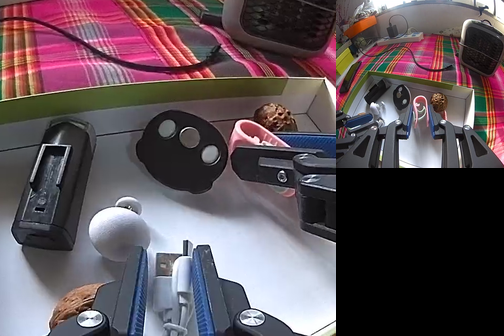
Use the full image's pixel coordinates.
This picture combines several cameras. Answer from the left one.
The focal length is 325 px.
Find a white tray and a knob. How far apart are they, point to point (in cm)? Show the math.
White tray: pixel (274, 261), depth ≈ 15.2 cm
Knob: pixel (117, 230), depth ≈ 12.7 cm
Difference in the image plane ≈ 7.6 cm
Depth difference = 15.2 - 12.7 = 2.5 cm
Total distance = sqrt(difference in the image plane^2 + depth difference^2) = sqrt(7.6^2 + 2.5^2) = 8.0 cm
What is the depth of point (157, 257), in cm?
13.5
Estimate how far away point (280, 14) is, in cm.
26.0
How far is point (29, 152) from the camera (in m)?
0.168
